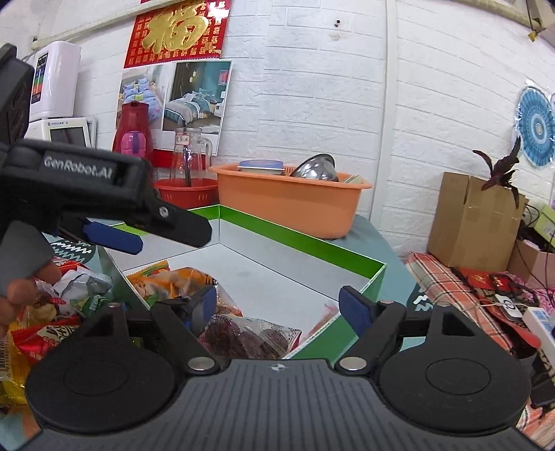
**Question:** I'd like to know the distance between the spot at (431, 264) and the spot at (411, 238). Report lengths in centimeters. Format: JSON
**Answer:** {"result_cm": 14.3}

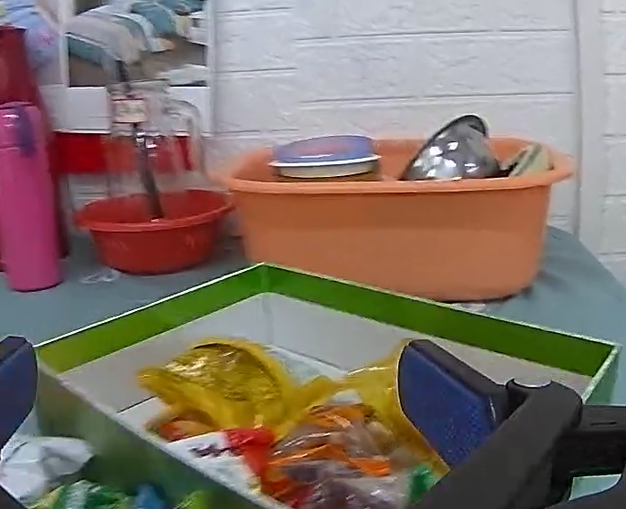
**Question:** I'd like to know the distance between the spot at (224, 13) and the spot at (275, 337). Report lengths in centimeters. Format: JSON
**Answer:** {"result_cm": 44.3}

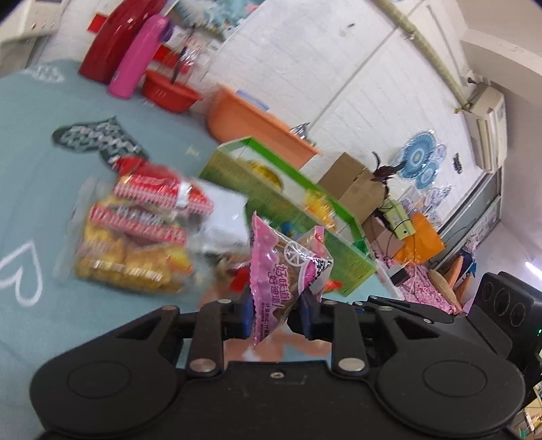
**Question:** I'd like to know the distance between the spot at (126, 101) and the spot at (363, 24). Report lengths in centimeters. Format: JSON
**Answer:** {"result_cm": 81.4}

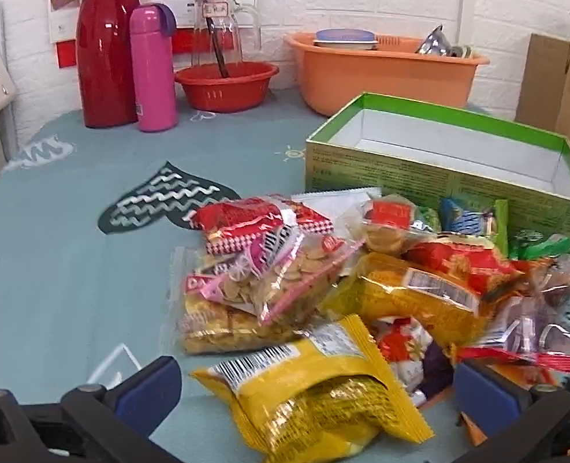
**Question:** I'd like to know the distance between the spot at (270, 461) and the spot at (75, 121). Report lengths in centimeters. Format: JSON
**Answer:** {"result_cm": 75.2}

